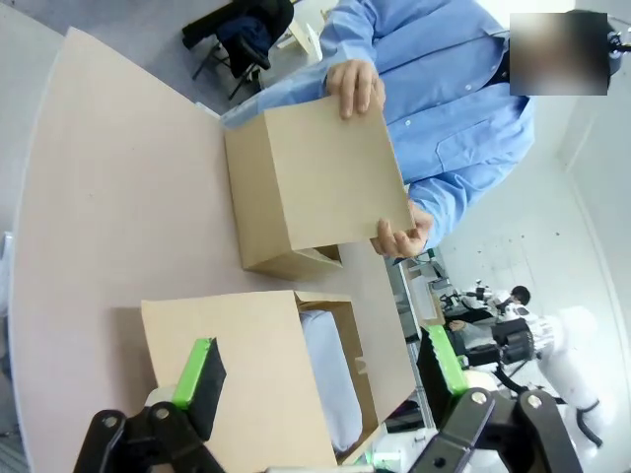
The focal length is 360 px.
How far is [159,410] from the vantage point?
3.51 inches

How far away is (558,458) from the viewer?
60mm

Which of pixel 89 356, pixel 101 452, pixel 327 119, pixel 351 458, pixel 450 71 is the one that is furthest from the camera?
pixel 450 71

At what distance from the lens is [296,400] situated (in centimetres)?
36.6

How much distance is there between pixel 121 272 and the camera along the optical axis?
1.027ft

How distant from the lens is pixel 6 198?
790mm

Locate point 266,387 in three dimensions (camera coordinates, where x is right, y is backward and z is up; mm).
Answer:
(-50, -343, -149)

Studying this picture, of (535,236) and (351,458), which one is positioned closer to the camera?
(351,458)

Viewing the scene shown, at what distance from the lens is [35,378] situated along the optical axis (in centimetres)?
19.6

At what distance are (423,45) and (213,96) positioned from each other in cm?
188.3

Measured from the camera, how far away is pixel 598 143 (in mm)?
2457

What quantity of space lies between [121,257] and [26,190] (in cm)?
11.8

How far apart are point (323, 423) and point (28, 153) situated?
0.42 m

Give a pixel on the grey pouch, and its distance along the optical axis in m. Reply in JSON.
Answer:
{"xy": [329, 383], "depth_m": 0.454}

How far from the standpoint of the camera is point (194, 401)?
99mm

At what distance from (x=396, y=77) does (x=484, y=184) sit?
0.973 ft

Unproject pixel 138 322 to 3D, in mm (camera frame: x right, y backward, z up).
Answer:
(-171, -312, -78)

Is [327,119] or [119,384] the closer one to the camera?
[119,384]
